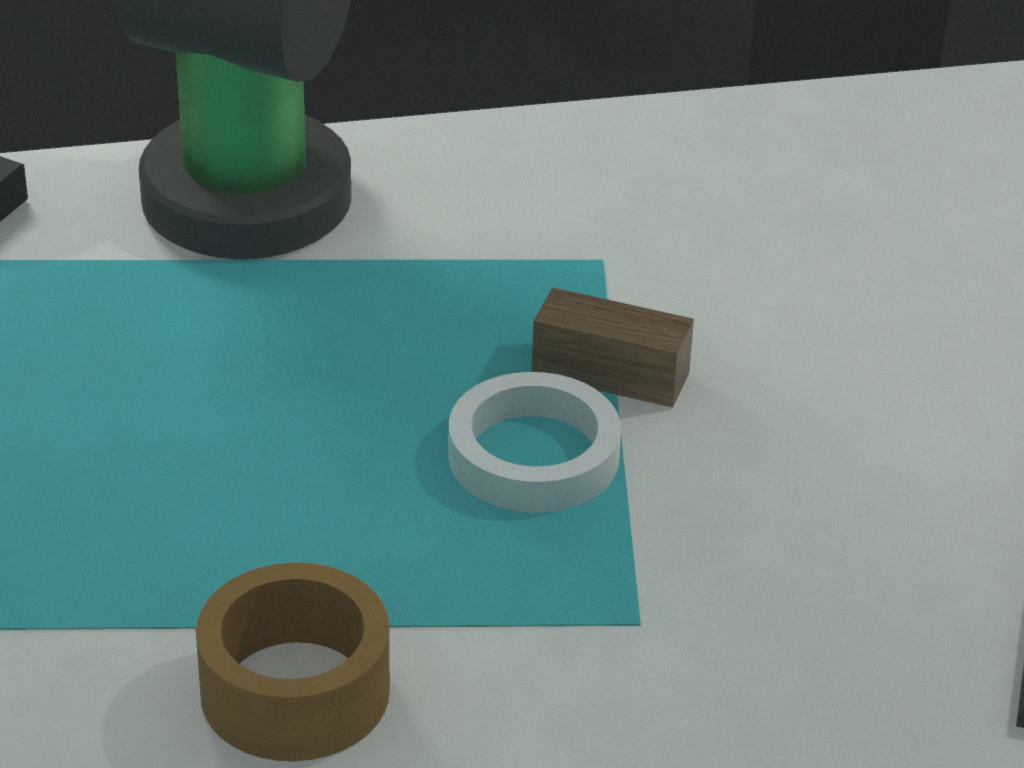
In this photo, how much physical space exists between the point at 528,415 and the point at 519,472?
85 millimetres

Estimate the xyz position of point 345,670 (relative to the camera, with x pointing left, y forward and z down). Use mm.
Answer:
(87, 1347, 149)

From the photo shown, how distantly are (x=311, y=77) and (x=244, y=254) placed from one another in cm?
12.9

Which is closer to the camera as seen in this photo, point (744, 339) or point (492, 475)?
point (492, 475)

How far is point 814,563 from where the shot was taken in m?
1.493

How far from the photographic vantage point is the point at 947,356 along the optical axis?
164.9cm

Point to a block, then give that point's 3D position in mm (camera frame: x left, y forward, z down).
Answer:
[613, 346], at (-62, 1586, -23)

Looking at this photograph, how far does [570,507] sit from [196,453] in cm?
22.9

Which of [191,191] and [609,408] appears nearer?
[609,408]

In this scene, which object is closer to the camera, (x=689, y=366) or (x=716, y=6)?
(x=689, y=366)

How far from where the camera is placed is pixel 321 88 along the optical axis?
3300mm

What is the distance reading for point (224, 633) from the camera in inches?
54.46

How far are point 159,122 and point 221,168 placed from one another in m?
1.561

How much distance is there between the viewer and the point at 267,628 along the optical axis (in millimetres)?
1418

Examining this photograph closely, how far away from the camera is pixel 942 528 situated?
152.0 centimetres

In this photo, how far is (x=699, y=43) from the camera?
3.408m

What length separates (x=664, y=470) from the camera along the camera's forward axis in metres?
1.555

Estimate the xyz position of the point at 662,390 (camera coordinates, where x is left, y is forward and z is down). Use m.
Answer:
(-0.093, 1.594, 0.004)
